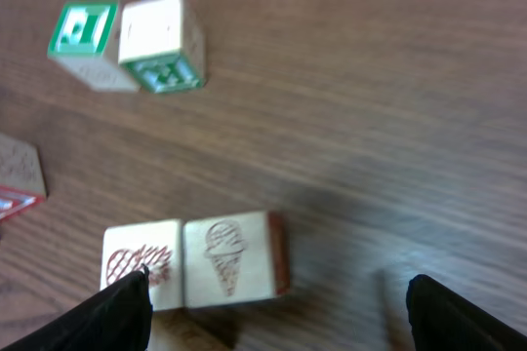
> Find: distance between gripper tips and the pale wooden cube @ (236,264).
Distance from the fingertips to the pale wooden cube @ (236,264): 2.1 centimetres.
